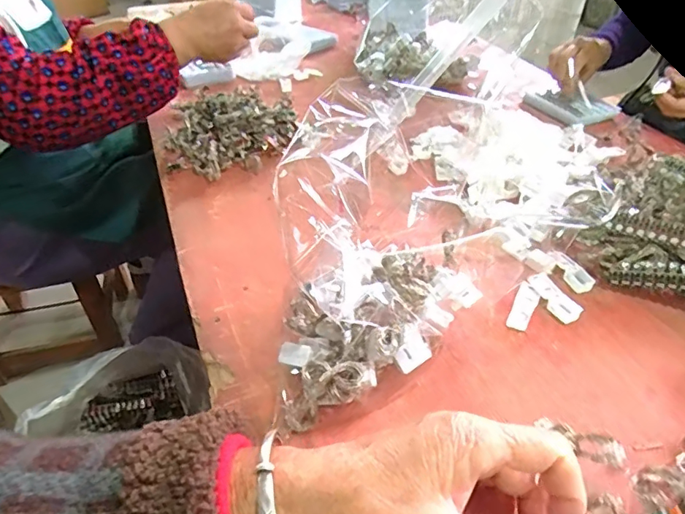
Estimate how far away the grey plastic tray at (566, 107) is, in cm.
81.7
